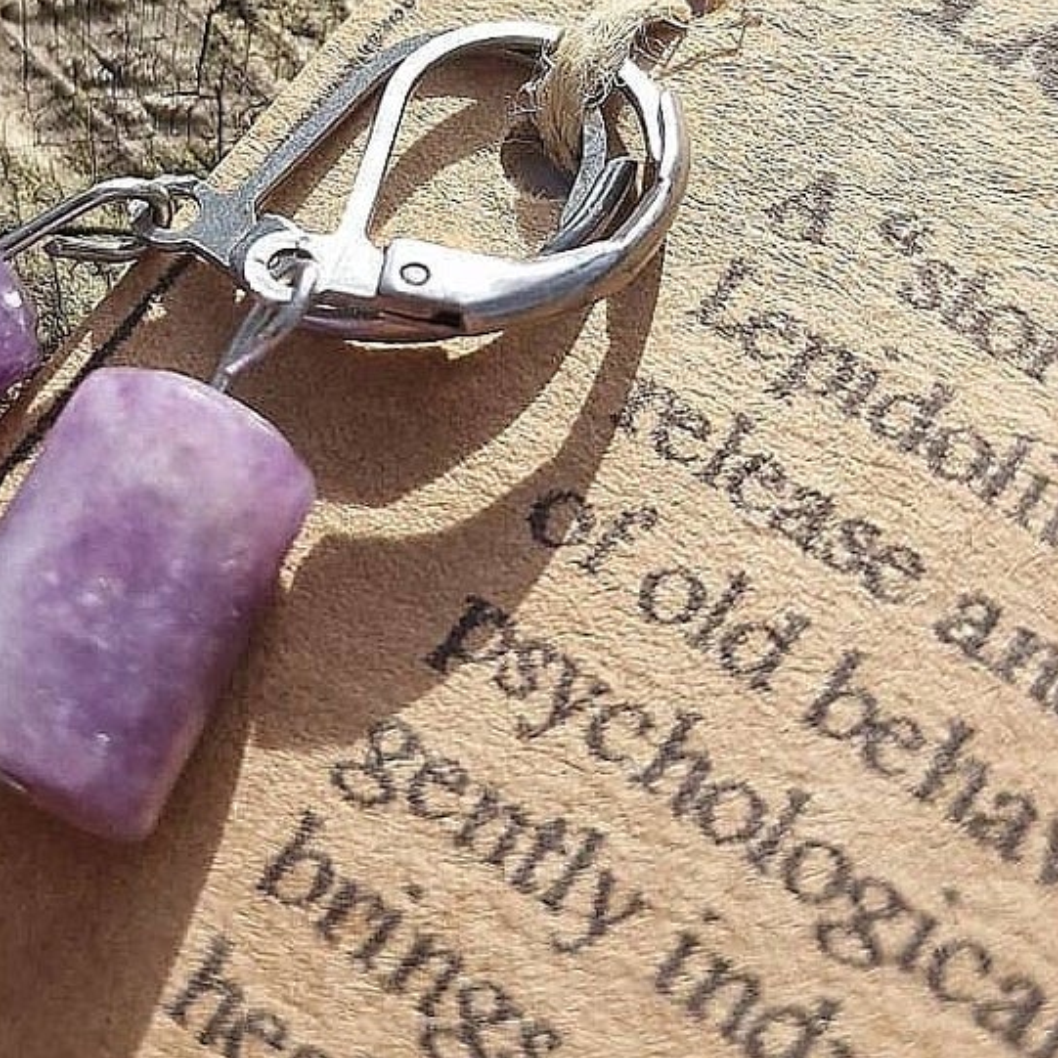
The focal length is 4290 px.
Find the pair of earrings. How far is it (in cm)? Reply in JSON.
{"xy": [126, 444], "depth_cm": 11.6}
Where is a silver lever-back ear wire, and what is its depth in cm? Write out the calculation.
Pixel: (394, 266)
Edge pixels: (8, 251), (679, 169)
Size in the image = √((679 − 8)² + (251 − 169)²) = 676 px
Physical size ≈ 1.9 cm
Depth = focal length × physical size ÷ size in the image = 4290 × 1.9 ÷ 676 = 12.1 cm
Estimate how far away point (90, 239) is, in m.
0.13
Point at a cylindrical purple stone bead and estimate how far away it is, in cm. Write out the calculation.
Pixel: (114, 599)
Edge pixels: (12, 783), (223, 396)
Size in the image = √((223 − 12)² + (783 − 396)²) = 441 px
Physical size ≈ 1.2 cm
Depth = focal length × physical size ÷ size in the image = 4290 × 1.2 ÷ 441 = 11.7 cm
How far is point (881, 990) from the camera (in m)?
0.11
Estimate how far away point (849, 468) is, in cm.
12.0
